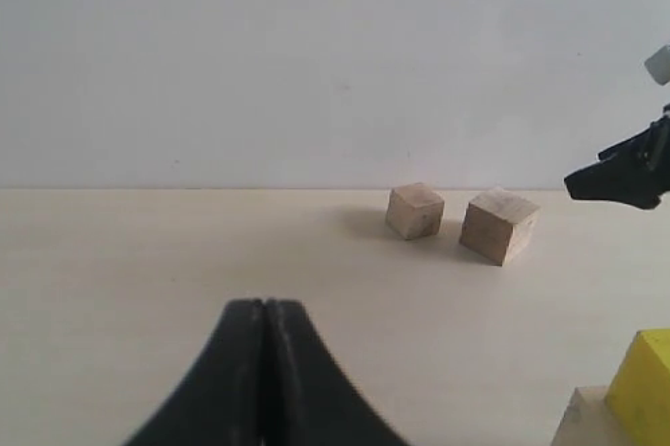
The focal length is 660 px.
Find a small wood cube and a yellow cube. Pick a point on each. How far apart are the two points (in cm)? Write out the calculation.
Small wood cube: at (500, 219), depth: about 62.7 cm
Yellow cube: at (651, 390), depth: about 35.9 cm
Gap across the image: about 7.4 cm
Depth gap = 62.7 - 35.9 = 26.8 cm
Straight-line distance = sqrt(gap across the image^2 + depth gap^2) = sqrt(7.4^2 + 26.8^2) = 27.8 cm
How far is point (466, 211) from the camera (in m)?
0.717
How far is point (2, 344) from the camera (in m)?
0.524
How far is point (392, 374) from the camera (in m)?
0.516
